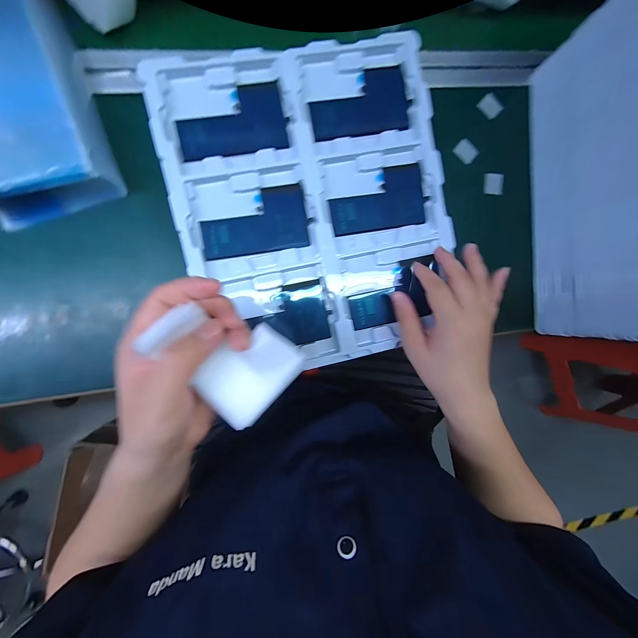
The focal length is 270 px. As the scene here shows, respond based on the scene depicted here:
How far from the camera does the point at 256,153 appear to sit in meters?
0.275

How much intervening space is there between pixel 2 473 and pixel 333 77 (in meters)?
1.445

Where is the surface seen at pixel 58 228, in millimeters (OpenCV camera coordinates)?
(-262, -92, 271)

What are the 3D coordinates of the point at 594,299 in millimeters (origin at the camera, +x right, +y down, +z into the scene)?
(282, -20, 275)

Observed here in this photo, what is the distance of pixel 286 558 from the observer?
17.5 centimetres

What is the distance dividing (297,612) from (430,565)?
0.281 feet

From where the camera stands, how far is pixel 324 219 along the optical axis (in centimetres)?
28.1

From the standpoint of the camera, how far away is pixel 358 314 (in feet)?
0.971

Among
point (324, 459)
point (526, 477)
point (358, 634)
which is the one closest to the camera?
point (358, 634)

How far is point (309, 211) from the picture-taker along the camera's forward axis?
0.938ft

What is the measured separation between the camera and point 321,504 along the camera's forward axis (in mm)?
200

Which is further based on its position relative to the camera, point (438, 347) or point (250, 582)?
point (438, 347)

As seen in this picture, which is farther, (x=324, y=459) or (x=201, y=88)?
(x=201, y=88)

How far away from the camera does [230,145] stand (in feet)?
0.894

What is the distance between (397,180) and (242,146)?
16.8 cm

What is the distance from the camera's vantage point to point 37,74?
0.229 m

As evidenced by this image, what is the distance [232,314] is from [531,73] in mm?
462

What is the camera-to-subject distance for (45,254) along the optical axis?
0.270 meters

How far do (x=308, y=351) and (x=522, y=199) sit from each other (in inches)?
13.24

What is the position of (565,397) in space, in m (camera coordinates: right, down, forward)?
(0.977, 0.310, 1.069)

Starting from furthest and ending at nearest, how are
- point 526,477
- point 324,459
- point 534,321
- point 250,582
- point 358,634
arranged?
point 534,321
point 526,477
point 324,459
point 250,582
point 358,634

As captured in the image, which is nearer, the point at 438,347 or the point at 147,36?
the point at 438,347

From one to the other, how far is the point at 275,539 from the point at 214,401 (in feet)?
0.340
